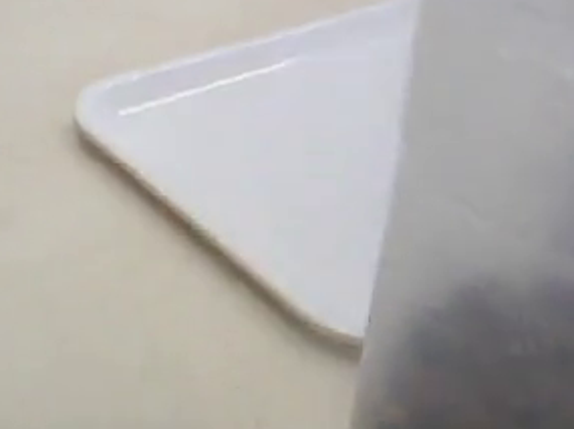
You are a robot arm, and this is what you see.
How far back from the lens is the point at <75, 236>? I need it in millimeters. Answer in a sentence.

The point at <75, 236> has a depth from the camera of 350 mm.

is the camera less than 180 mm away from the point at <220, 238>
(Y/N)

N

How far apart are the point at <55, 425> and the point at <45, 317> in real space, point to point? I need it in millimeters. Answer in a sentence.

distance from the point at <55, 425> to the point at <45, 317> is roughly 47 mm

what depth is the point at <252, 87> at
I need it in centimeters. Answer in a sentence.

In camera coordinates, the point at <252, 87> has a depth of 44.9 cm.

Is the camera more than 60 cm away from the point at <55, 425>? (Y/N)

N

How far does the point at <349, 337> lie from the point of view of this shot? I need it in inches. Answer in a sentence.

The point at <349, 337> lies at roughly 12.4 in from the camera.

